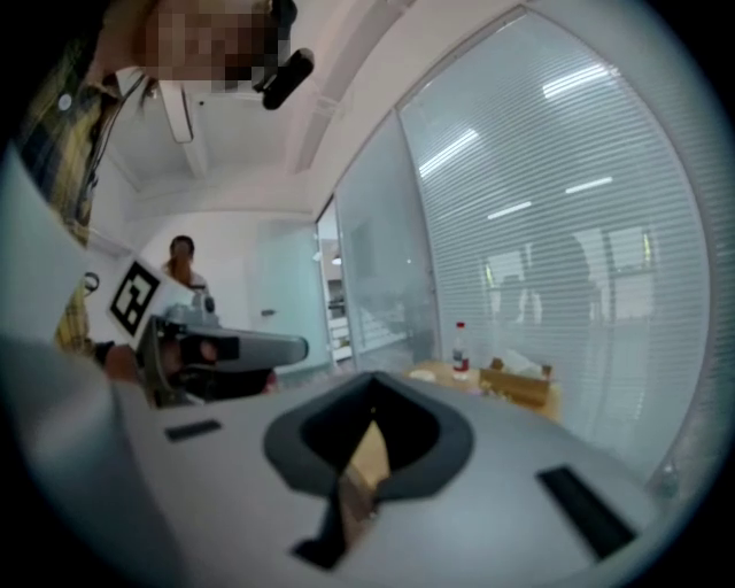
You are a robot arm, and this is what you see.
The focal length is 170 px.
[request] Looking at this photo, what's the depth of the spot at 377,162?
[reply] ~112.9 cm
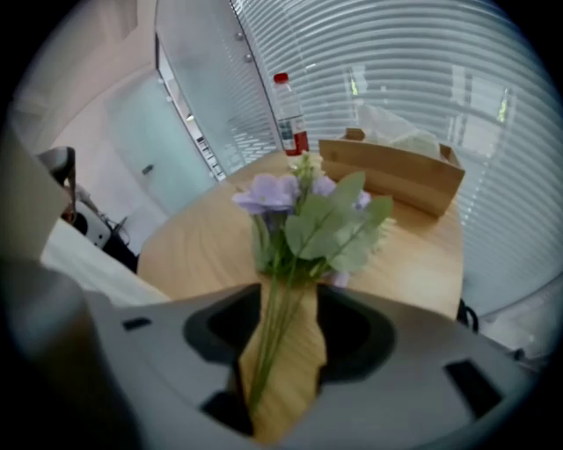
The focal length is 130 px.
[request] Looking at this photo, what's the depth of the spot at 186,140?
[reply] ~148.6 cm
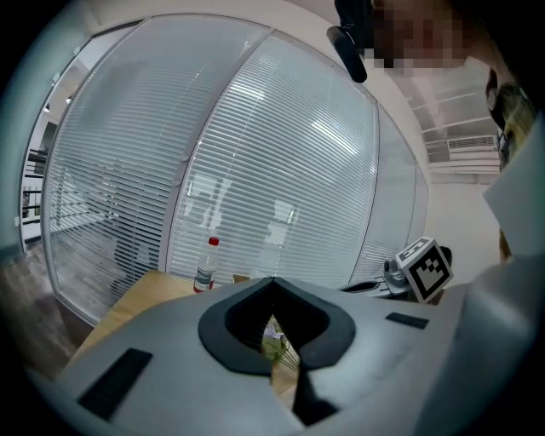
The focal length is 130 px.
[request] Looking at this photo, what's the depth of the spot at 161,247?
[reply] ~39.4 cm
